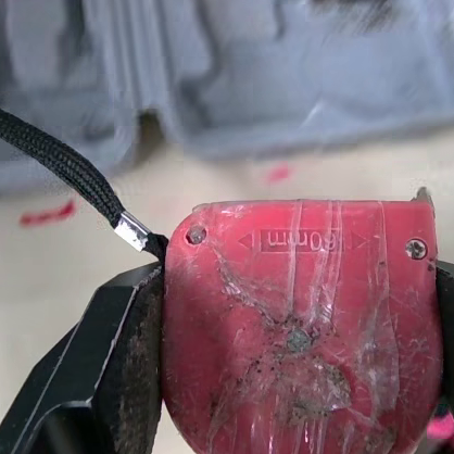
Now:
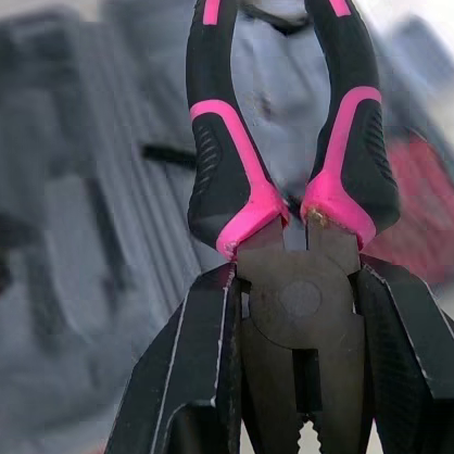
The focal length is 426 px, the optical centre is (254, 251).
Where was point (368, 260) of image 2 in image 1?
on the gripper
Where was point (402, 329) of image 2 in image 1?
on the gripper
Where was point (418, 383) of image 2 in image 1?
on the gripper
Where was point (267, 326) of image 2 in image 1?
moved
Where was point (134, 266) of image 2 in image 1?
[94, 26]
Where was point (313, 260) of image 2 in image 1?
moved
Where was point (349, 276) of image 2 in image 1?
on the gripper
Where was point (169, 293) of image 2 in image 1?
[125, 58]
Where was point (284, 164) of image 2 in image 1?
out of view
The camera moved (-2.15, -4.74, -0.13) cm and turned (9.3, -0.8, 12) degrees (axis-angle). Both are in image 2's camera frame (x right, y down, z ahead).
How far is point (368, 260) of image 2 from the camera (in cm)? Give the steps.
Same point in image 1: it moves with the camera, so can't triangulate
Depth by eye ≈ 9.0 cm
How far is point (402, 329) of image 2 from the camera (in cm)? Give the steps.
Same point in image 1: it moves with the camera, so can't triangulate
Depth by eye ≈ 6.4 cm
